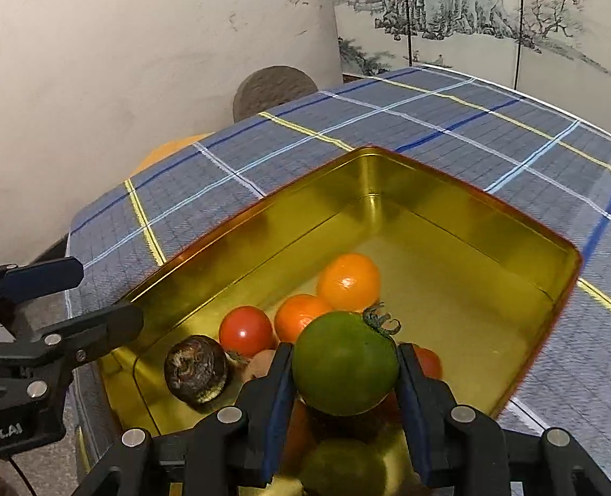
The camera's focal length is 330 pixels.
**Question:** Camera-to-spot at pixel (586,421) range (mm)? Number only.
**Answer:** 108

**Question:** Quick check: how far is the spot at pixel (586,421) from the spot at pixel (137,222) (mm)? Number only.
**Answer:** 415

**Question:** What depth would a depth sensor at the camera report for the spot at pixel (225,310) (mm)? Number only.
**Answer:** 213

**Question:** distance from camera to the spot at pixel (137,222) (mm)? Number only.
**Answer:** 323

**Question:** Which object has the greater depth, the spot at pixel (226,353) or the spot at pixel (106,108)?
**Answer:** spot at pixel (106,108)

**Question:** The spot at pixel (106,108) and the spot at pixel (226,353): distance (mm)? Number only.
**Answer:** 1493

